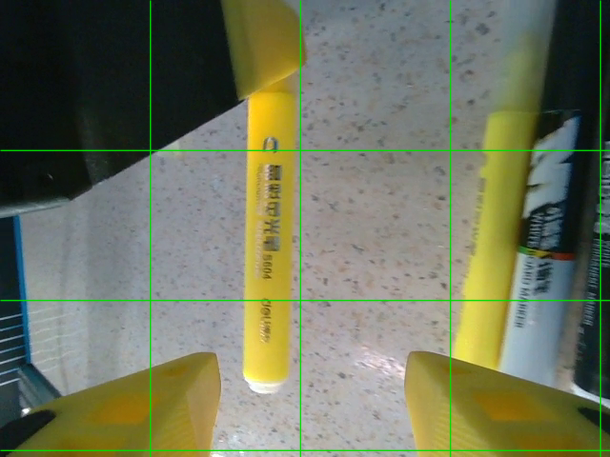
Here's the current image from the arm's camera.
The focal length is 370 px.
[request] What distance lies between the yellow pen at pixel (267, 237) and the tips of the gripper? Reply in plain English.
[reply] 4.5 centimetres.
